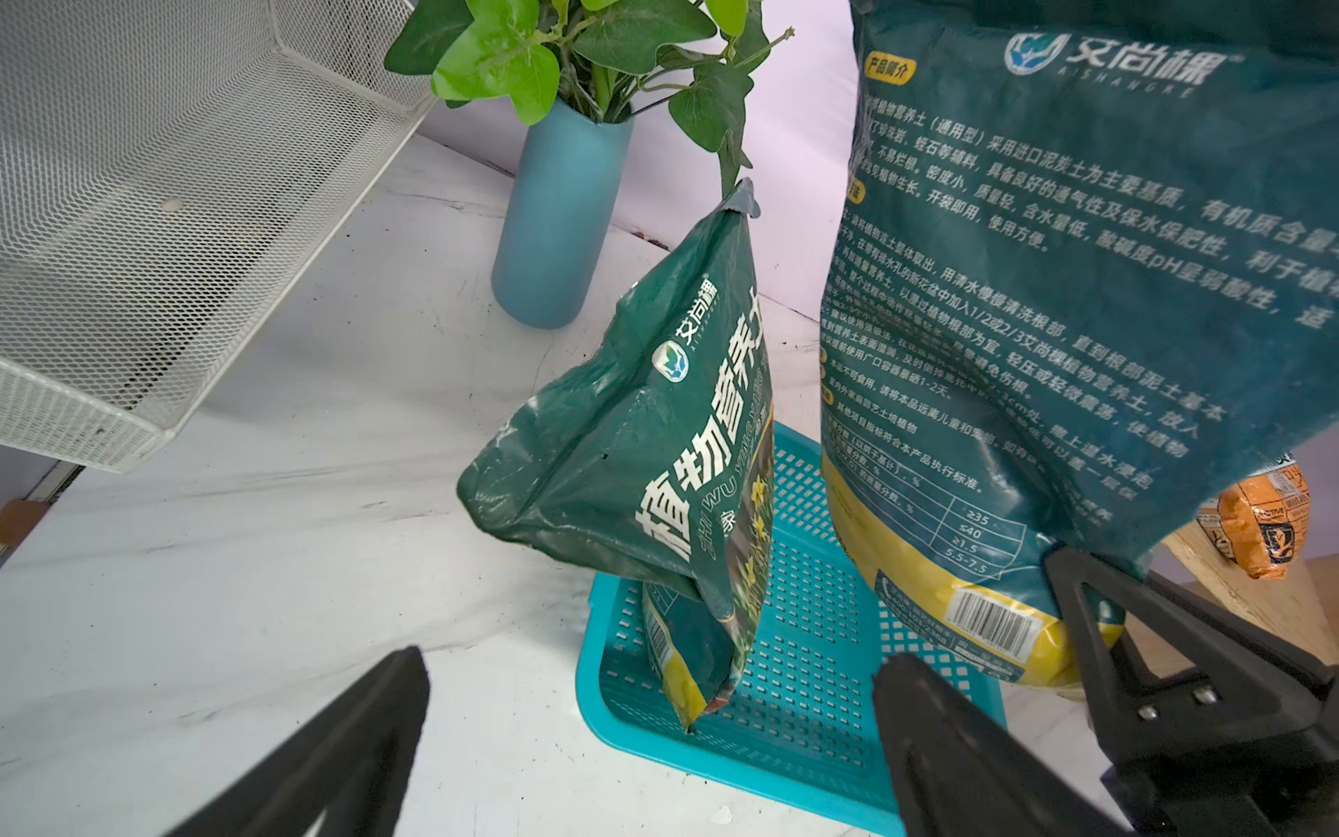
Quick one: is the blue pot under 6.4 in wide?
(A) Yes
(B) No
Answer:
A
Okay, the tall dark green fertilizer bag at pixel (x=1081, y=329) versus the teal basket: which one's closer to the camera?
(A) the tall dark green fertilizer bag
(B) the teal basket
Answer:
A
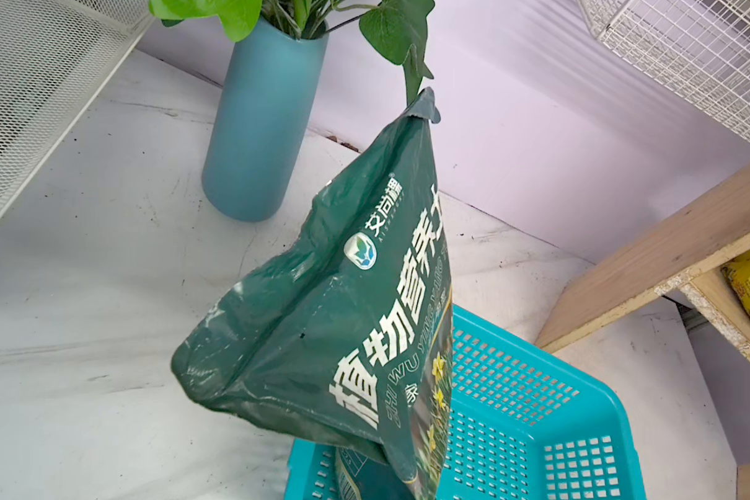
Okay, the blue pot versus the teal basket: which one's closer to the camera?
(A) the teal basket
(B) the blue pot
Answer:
B
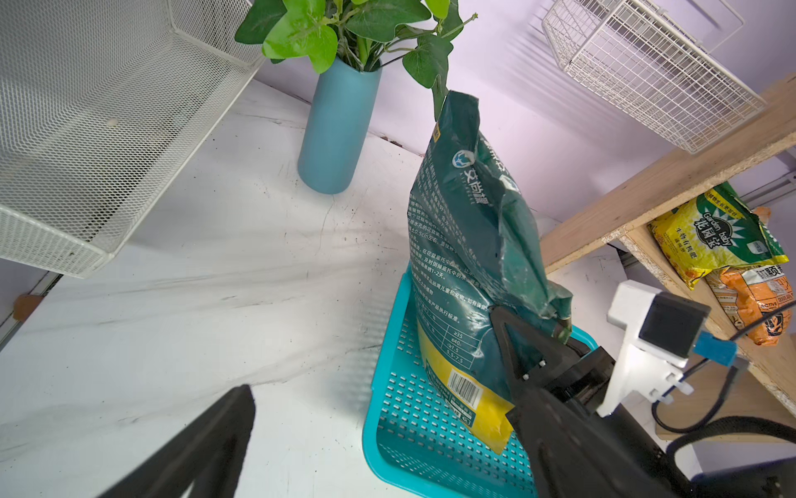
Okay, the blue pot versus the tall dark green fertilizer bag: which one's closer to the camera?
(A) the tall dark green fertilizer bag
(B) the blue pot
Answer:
A
